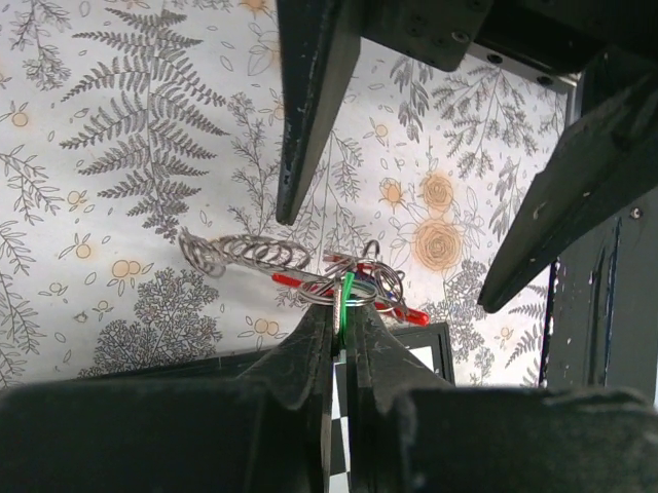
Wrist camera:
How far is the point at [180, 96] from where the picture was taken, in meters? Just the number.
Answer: 0.303
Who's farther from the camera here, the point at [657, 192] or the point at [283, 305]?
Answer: point at [657, 192]
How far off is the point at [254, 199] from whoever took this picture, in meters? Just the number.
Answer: 0.310
